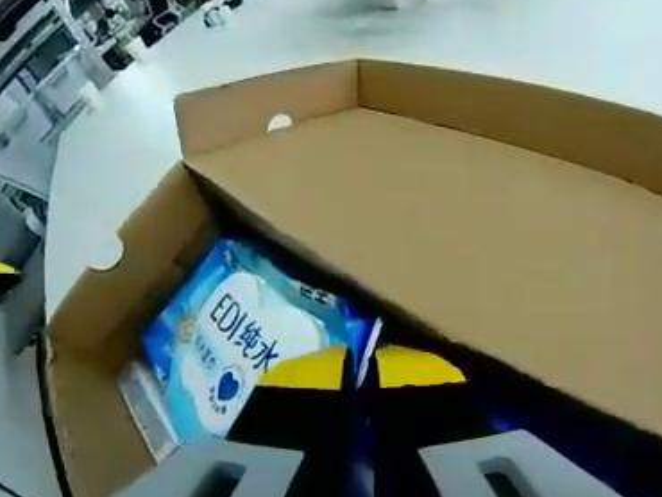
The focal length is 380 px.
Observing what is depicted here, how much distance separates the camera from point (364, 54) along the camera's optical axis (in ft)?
1.24

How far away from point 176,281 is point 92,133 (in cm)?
83.7

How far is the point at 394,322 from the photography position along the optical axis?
0.12 m

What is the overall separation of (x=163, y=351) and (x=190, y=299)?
0.04 metres

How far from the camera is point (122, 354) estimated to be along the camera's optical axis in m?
0.23

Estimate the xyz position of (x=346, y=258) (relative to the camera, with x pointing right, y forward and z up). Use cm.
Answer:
(0.5, 12.4, -0.3)

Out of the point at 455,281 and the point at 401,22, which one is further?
the point at 401,22

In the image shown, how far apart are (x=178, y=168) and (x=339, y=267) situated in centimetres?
13.9

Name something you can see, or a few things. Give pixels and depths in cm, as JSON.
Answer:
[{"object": "lid", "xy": [500, 233], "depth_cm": 13.0}]

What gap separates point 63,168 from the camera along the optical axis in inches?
30.24

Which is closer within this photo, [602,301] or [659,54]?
[602,301]

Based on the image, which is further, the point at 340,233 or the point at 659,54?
the point at 659,54

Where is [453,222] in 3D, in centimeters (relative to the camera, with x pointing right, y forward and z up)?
(4.6, 13.8, 0.9)

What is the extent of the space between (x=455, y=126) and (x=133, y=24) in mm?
5588

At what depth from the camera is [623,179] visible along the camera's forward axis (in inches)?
6.15

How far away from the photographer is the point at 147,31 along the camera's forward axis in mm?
4153

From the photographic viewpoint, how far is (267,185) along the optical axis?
0.17 meters

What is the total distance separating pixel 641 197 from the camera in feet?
0.46
